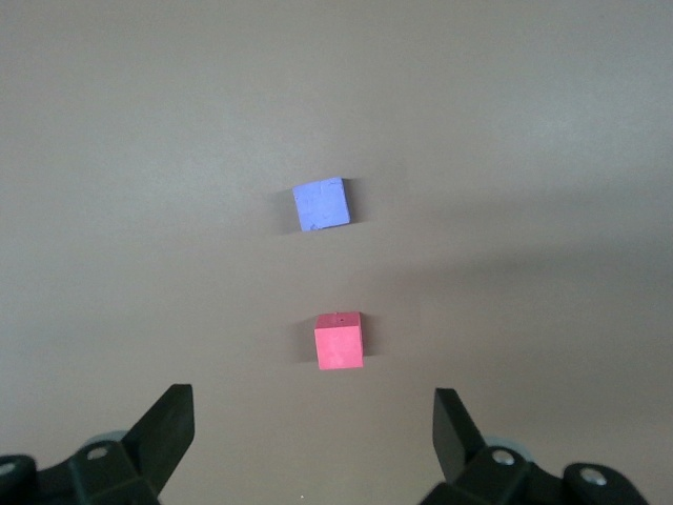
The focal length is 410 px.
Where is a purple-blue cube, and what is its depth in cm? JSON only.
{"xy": [321, 203], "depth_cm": 51.4}
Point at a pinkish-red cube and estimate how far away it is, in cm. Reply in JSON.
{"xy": [339, 342], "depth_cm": 54.8}
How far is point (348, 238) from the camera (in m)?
0.58
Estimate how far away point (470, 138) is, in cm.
54.9
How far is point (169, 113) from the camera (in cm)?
56.3
